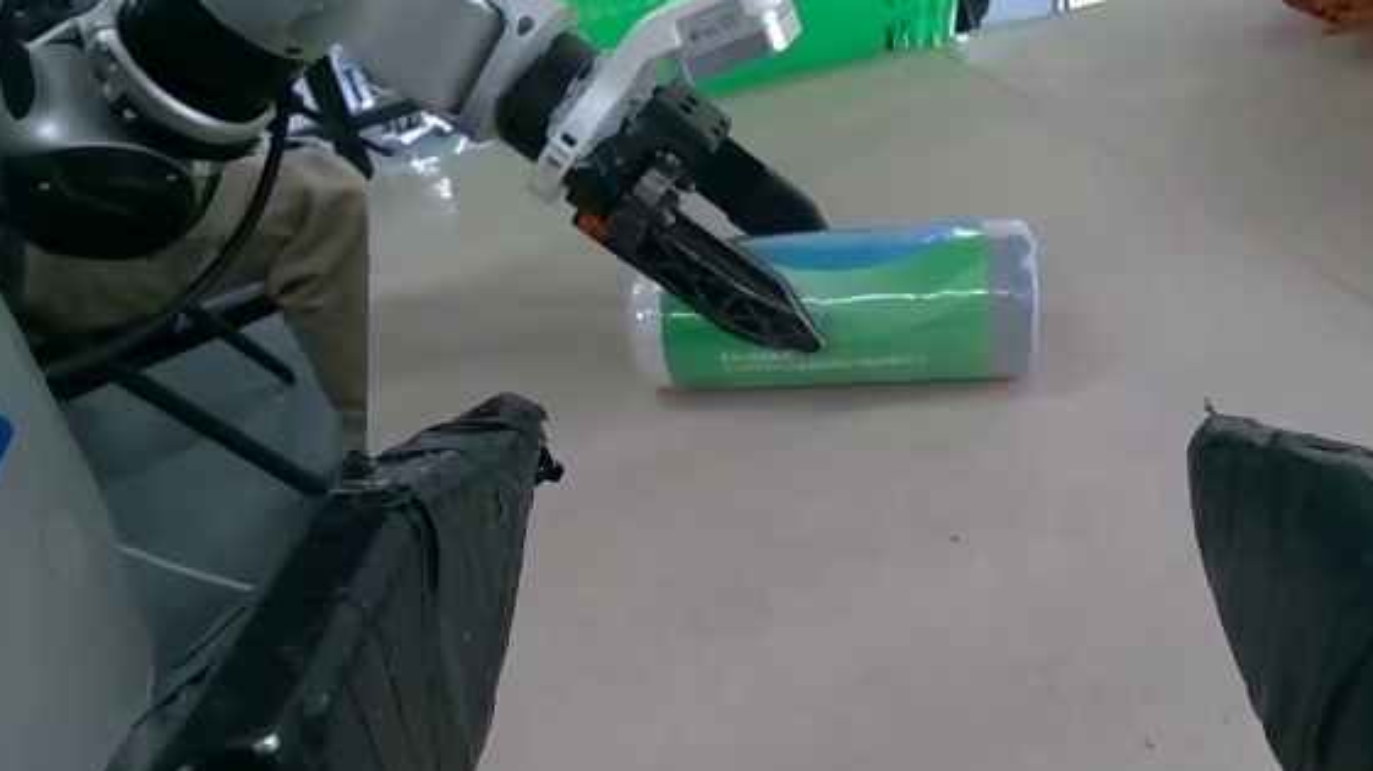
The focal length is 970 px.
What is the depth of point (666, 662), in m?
0.28
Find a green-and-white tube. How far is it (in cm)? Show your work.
Position in the image: (911, 304)
Opposite edges: (829, 233), (836, 382)
Size in pixels = sqrt((836 - 829)^2 + (382 - 233)^2) = 149 px
Physical size ≈ 5.4 cm
Distance = focal length * physical size / size in pixels = 970 * 5.4 / 149 = 35.2 cm
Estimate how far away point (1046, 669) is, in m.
0.26
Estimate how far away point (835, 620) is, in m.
0.28
